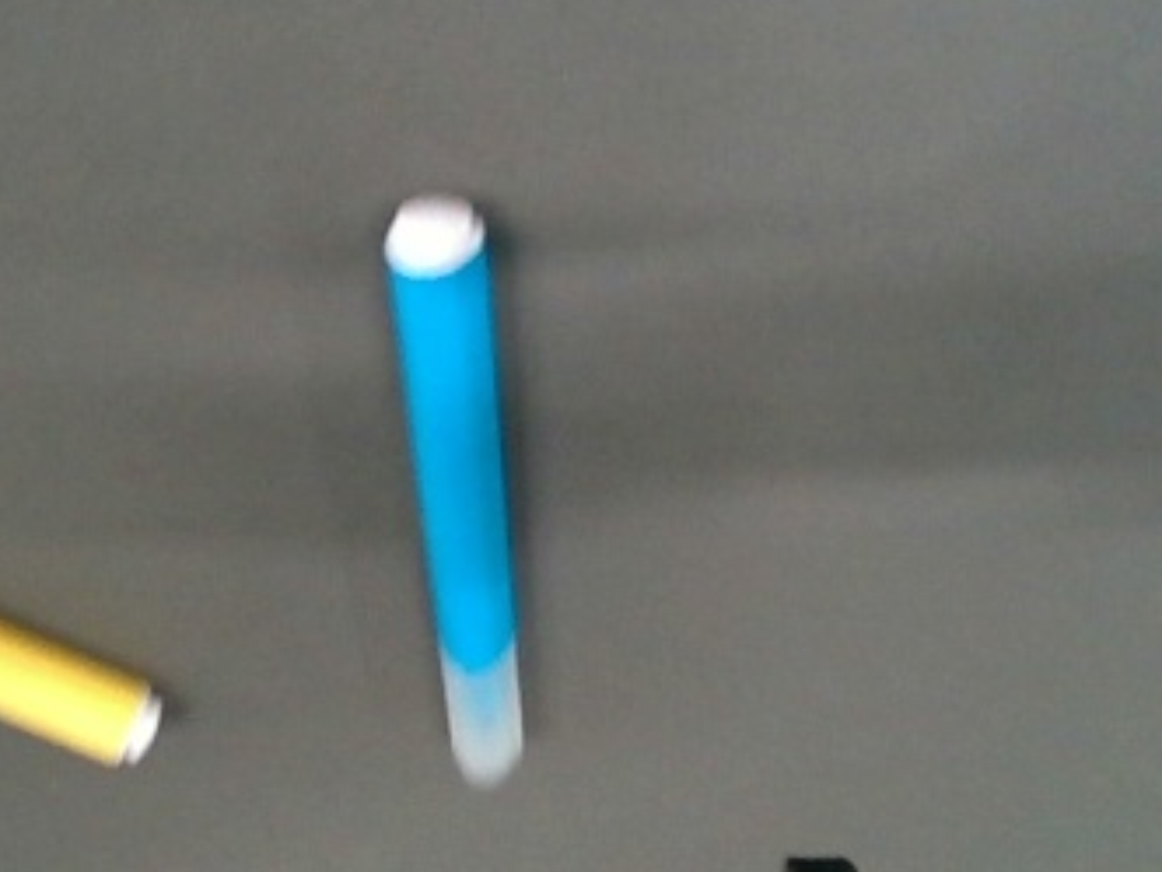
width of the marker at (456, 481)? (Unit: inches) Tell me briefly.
0.6 inches, roughly.

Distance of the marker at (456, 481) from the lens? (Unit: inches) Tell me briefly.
Estimated at 9.5 inches.

